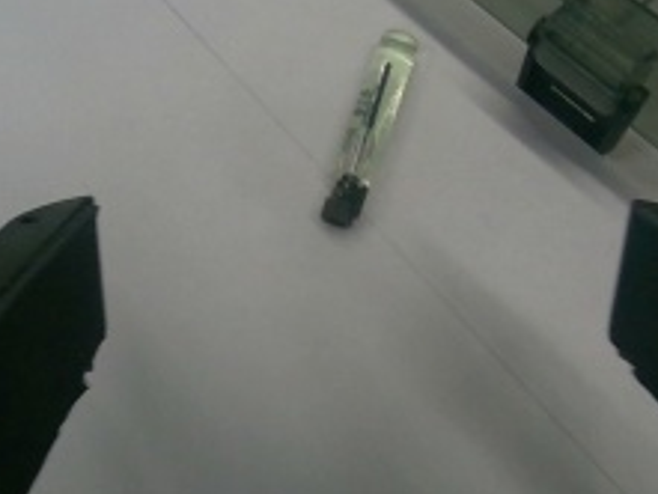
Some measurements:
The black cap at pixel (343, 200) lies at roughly 0.154 meters from the camera.
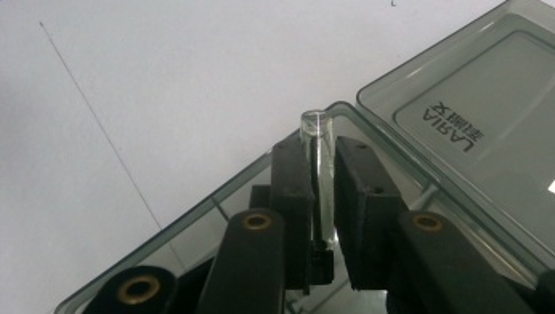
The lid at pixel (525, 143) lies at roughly 0.162 meters from the camera.
